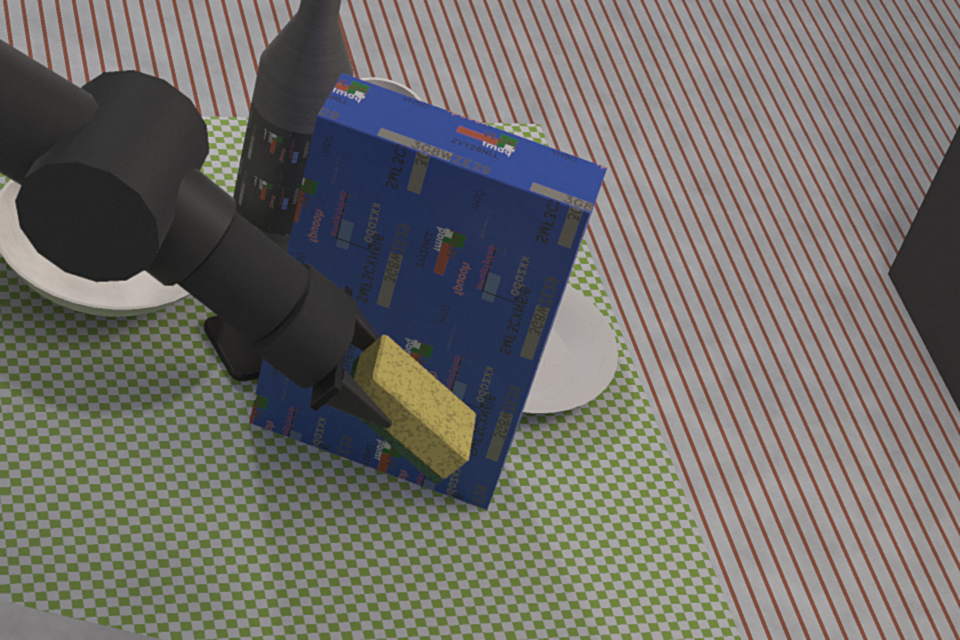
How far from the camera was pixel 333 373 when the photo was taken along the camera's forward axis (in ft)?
4.561

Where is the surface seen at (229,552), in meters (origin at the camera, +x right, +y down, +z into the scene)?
(-0.184, 0.171, 1.588)

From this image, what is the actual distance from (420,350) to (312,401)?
0.211 m

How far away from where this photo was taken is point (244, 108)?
10.155 ft

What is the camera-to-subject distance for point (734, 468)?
2.792 metres

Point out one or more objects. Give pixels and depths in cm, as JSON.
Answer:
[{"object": "sponge", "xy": [415, 410], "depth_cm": 142.6}]

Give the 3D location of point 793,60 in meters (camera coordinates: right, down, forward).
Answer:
(0.509, -0.421, 3.500)

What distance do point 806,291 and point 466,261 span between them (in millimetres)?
1634

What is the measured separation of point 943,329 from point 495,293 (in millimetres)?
1601

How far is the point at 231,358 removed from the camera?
5.640 ft

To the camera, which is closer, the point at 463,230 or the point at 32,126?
the point at 32,126

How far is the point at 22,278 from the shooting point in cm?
168.3

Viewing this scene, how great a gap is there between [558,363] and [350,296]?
1.235ft

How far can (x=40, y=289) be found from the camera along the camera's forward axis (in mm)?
1675

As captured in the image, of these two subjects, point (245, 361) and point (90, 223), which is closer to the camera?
point (90, 223)

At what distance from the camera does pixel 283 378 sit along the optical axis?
1643mm

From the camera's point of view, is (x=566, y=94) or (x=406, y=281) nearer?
(x=406, y=281)

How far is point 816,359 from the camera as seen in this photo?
9.786 ft
